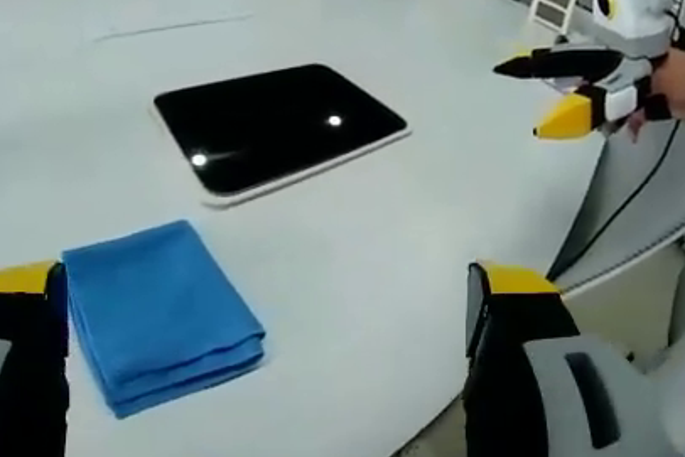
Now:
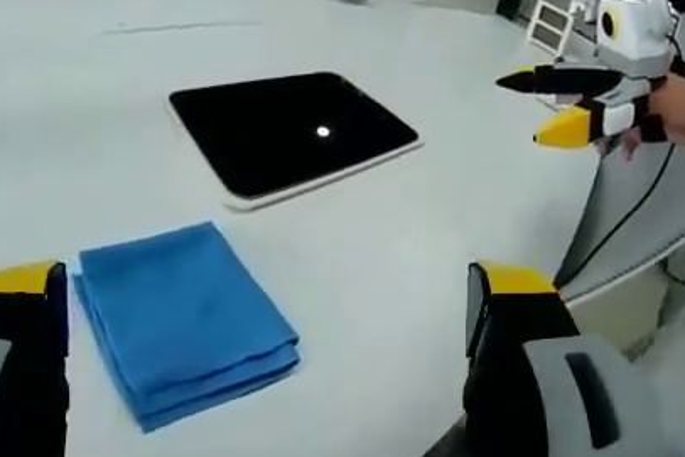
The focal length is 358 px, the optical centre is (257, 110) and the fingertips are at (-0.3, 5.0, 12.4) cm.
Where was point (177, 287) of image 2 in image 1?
[153, 283]
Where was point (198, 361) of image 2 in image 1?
[168, 353]
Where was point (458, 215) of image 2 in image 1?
[451, 202]
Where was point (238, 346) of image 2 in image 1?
[206, 338]
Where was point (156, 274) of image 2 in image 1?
[133, 270]
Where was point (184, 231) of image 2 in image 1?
[159, 230]
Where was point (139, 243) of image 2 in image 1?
[116, 242]
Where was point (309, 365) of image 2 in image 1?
[277, 359]
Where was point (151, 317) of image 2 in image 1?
[125, 311]
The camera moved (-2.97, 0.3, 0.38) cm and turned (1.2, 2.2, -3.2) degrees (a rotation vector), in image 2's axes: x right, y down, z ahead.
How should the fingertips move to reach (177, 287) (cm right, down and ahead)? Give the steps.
In image 1: (153, 283)
Lens distortion: too large to triangulate
Depth ~ 17.3 cm
Right of the camera ~ -4.3 cm
Down from the camera ~ 9.5 cm
From the fingertips = (right, down, depth) - fingertips = (-4.3, 9.5, 17.3) - (-0.3, 5.0, 12.4) = (-4.0, 4.5, 4.9) cm
If I closed now, would that point be between the fingertips? no
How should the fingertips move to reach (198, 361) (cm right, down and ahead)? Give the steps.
In image 1: (168, 353)
Lens distortion: too large to triangulate
Depth ~ 13.8 cm
Right of the camera ~ -2.8 cm
Down from the camera ~ 11.9 cm
From the fingertips = (right, down, depth) - fingertips = (-2.8, 11.9, 13.8) - (-0.3, 5.0, 12.4) = (-2.5, 6.9, 1.4) cm
If I closed now, would that point be between the fingertips? no
